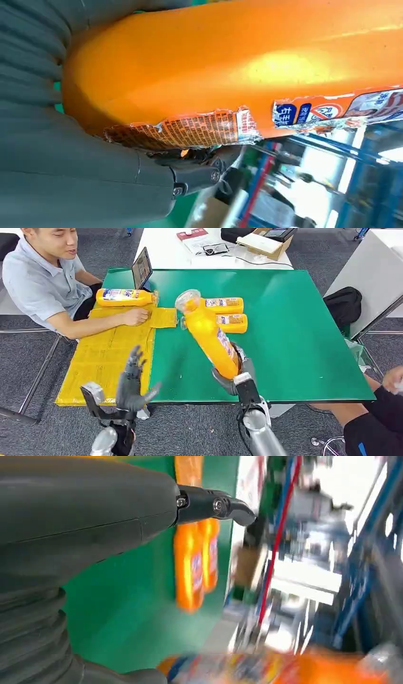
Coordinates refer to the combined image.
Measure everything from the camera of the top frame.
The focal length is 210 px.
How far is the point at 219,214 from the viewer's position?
36.51 inches
